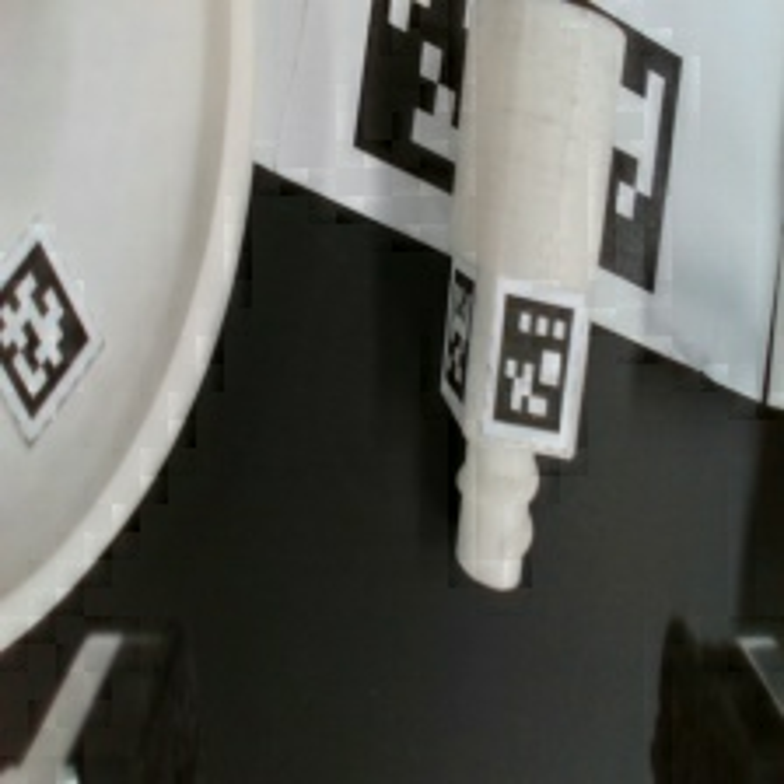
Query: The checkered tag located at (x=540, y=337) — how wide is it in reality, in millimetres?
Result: 25 mm wide.
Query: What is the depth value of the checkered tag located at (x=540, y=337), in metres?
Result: About 0.150 m.
